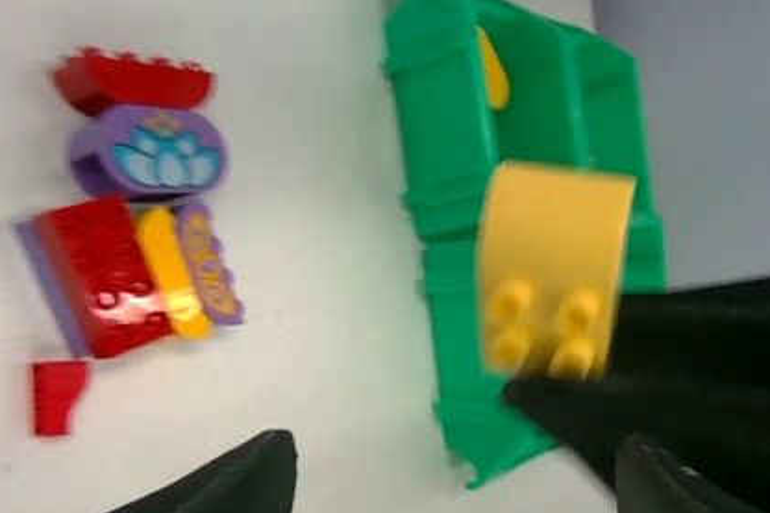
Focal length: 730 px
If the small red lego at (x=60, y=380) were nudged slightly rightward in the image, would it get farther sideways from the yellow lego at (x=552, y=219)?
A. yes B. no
B
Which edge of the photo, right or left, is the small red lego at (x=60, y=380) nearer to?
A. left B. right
A
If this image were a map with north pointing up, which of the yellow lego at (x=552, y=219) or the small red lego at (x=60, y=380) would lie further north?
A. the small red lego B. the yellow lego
B
